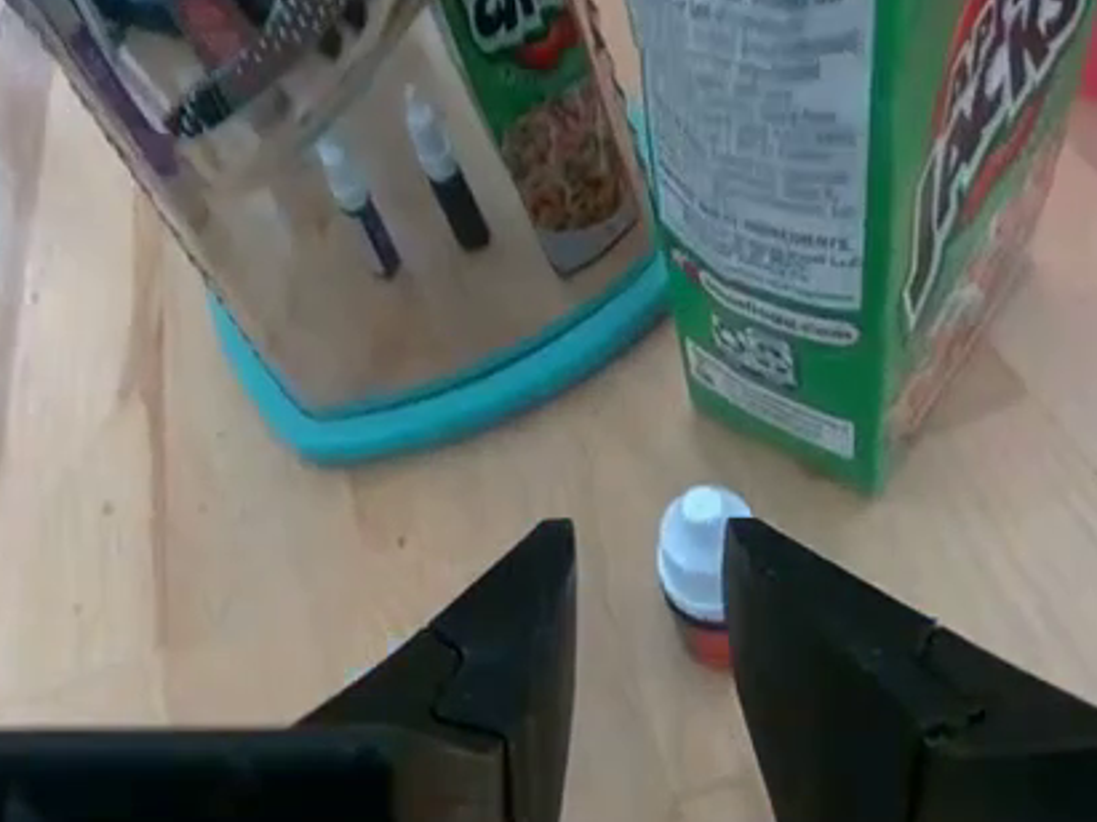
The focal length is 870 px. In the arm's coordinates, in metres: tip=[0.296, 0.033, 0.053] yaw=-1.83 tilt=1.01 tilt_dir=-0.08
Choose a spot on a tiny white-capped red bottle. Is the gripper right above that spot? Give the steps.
Tiny white-capped red bottle: pixel (700, 575)
Going straight down, the gripper lands at: (708, 693)
Gap right in the image ≈ 0.005 m
Gap up in the image ≈ 0.006 m
Image right, in the arm's axes = (cos(yaw), sin(yaw)) = (cos(-1.83), sin(-1.83)) = (-0.256, -0.967)
Image up, in the arm's axes = (-sin(yaw), cos(yaw)) = (0.967, -0.256)
Move = gap right · image right + gap up · image up = 0.005 · (-0.256, -0.967) + 0.006 · (0.967, -0.256) = (0.005, -0.006) m
Target = tip + move = (0.296, 0.033) + (0.005, -0.006) = (0.301, 0.027) m
Distance to move = √(0.005² + (-0.006)²) = 0.008 m
Lined up (within 0.02 m)? 0.008 < 0.02, so yes
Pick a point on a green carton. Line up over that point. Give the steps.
Green carton: pixel (882, 161)
Going straight down, the gripper lands at: (708, 693)
Gap right in the image ≈ 0.036 m
Gap up in the image ≈ 0.032 m
Image right, in the arm's axes = (cos(yaw), sin(yaw)) = (cos(-1.83), sin(-1.83)) = (-0.256, -0.967)
Image up, in the arm's axes = (-sin(yaw), cos(yaw)) = (0.967, -0.256)
Move = gap right · image right + gap up · image up = 0.036 · (-0.256, -0.967) + 0.032 · (0.967, -0.256) = (0.022, -0.043) m
Target = tip + move = (0.296, 0.033) + (0.022, -0.043) = (0.318, -0.010) m
Distance to move = √(0.022² + (-0.043)²) = 0.048 m
Already lined up (within 0.02 m)? 0.048 ≥ 0.02, so no
